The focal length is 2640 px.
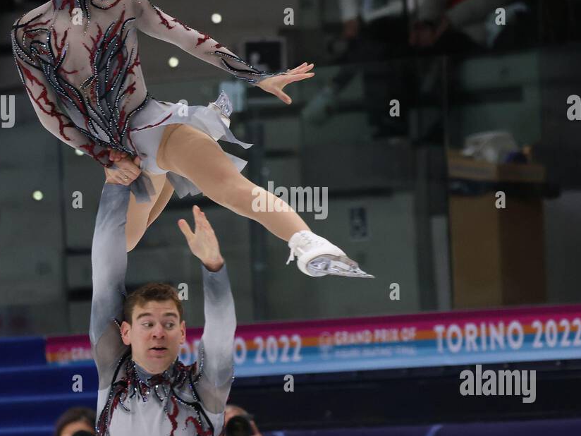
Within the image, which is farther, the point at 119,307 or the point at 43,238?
the point at 43,238

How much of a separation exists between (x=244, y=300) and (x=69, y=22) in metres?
5.65

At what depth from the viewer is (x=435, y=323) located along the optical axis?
11919 mm

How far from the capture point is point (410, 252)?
12.0 m

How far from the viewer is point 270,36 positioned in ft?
45.2

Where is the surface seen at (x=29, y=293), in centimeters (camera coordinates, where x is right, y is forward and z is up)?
(-130, 1320, -38)

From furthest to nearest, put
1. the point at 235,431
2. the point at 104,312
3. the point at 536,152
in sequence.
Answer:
the point at 536,152, the point at 235,431, the point at 104,312

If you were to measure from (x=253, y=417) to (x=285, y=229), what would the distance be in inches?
216

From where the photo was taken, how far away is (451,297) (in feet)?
39.3

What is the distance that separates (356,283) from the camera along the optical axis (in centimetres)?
1220

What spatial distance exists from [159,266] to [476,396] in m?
1.91

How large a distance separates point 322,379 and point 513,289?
1.04 metres

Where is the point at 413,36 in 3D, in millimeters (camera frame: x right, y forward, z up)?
(628, 13506, 927)

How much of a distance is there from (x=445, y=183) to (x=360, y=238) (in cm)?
47

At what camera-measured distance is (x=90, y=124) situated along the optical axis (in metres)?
6.86

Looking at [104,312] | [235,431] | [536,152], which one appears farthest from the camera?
[536,152]

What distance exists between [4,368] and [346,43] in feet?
7.87

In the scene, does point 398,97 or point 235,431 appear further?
point 398,97

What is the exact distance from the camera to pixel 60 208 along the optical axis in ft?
43.0

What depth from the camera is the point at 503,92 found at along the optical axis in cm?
1206

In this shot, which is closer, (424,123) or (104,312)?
(104,312)

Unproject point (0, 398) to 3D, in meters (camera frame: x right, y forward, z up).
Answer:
(-1.45, 13.19, -0.90)

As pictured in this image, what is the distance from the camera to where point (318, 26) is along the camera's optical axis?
13.6 meters
